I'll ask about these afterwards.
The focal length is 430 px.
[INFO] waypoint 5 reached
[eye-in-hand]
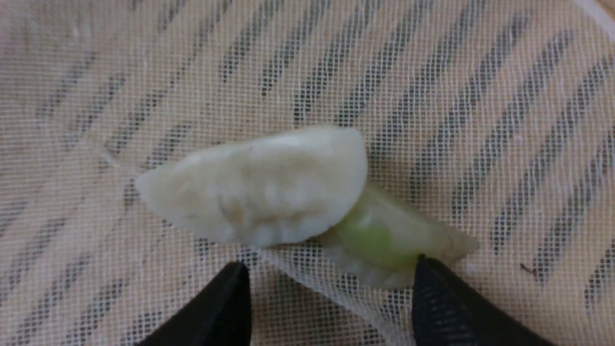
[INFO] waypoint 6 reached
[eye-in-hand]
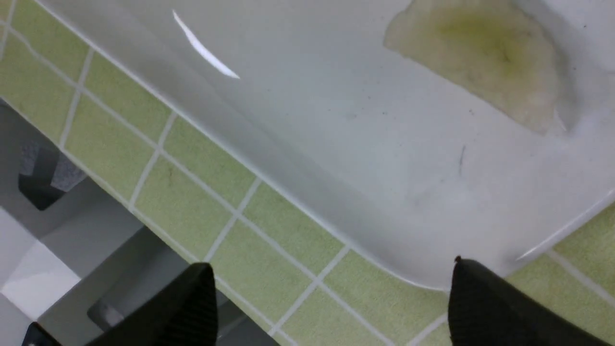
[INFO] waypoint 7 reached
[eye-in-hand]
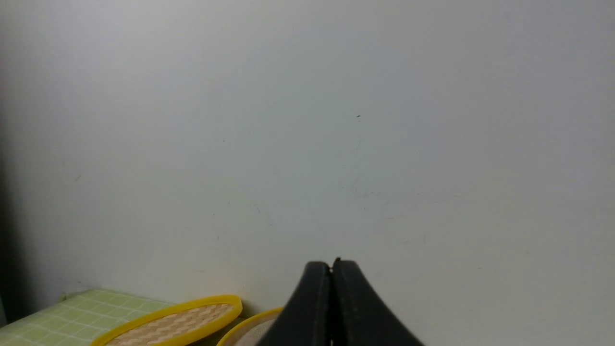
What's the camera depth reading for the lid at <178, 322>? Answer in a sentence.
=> The depth is 85.8 centimetres.
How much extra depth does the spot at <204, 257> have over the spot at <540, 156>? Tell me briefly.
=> 32.2 centimetres behind.
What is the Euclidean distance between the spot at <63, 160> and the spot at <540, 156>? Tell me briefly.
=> 98.6 centimetres
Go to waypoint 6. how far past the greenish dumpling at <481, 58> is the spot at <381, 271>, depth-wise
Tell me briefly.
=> 5.0 centimetres.
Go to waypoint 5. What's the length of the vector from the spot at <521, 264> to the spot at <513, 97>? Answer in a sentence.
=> My estimate is 5.2 centimetres.
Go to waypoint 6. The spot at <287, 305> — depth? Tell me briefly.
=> Somewhere near 21.0 centimetres.
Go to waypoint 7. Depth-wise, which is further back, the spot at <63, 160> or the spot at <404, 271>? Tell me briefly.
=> Looks like the spot at <63, 160>.
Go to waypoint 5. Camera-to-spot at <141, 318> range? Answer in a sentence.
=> I'd say 12.7 centimetres.
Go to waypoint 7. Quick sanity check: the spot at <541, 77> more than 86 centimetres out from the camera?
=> no
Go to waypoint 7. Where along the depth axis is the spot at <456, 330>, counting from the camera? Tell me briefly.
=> 68.8 centimetres, roughly.
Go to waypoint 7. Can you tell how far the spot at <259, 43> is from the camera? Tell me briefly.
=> 71.2 centimetres from the camera.
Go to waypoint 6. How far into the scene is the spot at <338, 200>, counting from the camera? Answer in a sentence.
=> I'd say 16.3 centimetres.
